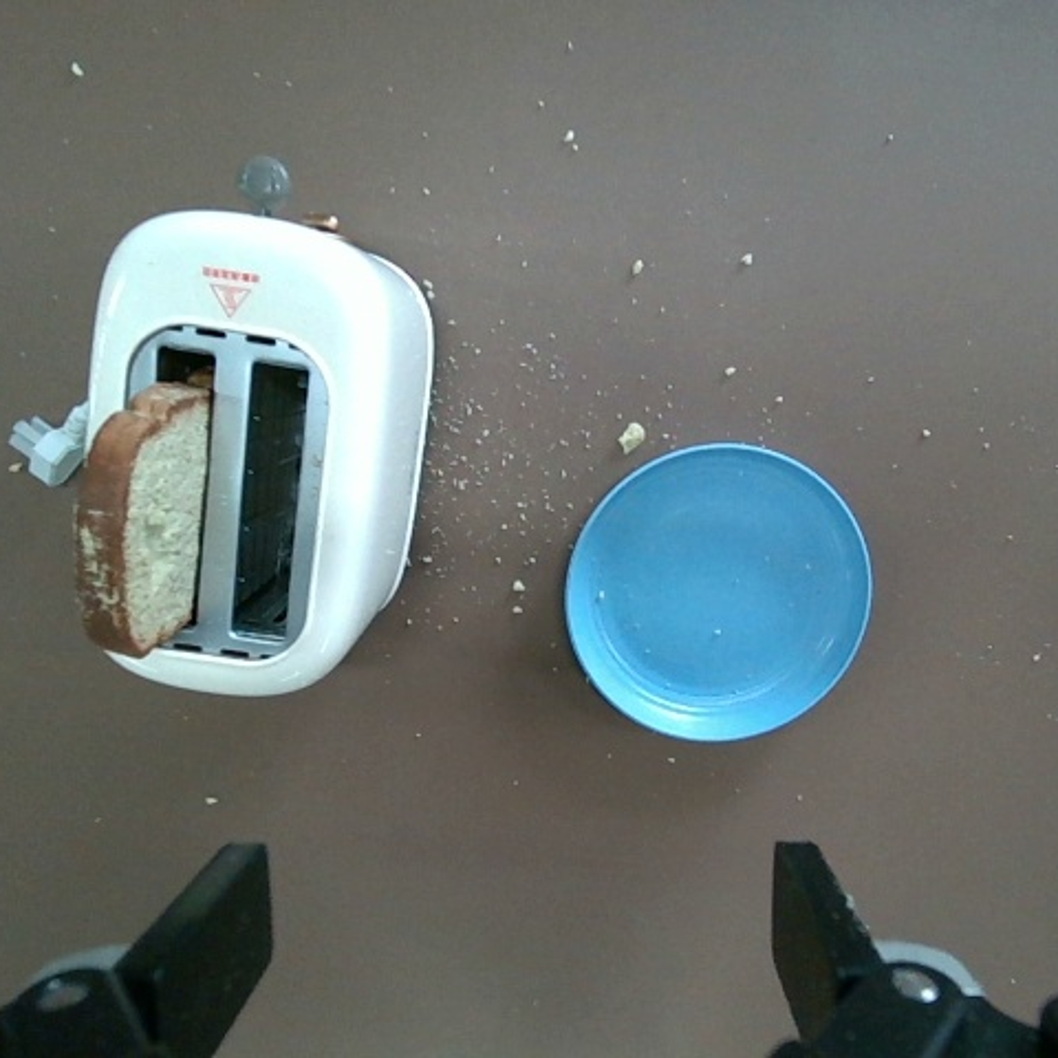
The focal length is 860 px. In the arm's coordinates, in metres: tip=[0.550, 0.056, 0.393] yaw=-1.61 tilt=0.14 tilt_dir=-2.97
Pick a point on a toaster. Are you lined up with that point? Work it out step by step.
Toaster: at (309, 329)
Going straight down, the gripper lands at: (543, 496)
Error right in the image ≈ -0.097 m
Error up in the image ≈ 0.104 m
Image right, in the arm's axes = (cos(yaw), sin(yaw)) = (cos(-1.61), sin(-1.61)) = (-0.039, -0.999)
Image up, in the arm's axes = (-sin(yaw), cos(yaw)) = (0.999, -0.039)
Move = error right × image right + error up × image up = -0.097 × (-0.039, -0.999) + 0.104 × (0.999, -0.039) = (0.108, 0.093) m
Target = tip + move = (0.550, 0.056) + (0.108, 0.093) = (0.658, 0.149) m
Length of the move = √(0.108² + 0.093²) = 0.143 m
Lined up (within 0.02 m)? 0.143 ≥ 0.02, so no
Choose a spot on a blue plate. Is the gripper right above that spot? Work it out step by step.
Blue plate: at (719, 563)
Going straight down, the gripper lands at: (543, 496)
Error right in the image ≈ 0.114 m
Error up in the image ≈ -0.046 m
Image right, in the arm's axes = (cos(yaw), sin(yaw)) = (cos(-1.61), sin(-1.61)) = (-0.039, -0.999)
Image up, in the arm's axes = (-sin(yaw), cos(yaw)) = (0.999, -0.039)
Move = error right × image right + error up × image up = 0.114 × (-0.039, -0.999) + (-0.046) × (0.999, -0.039) = (-0.050, -0.112) m
Target = tip + move = (0.550, 0.056) + (-0.050, -0.112) = (0.500, -0.056) m
Length of the move = √((-0.050)² + (-0.112)²) = 0.123 m
Lined up (within 0.02 m)? 0.123 ≥ 0.02, so no
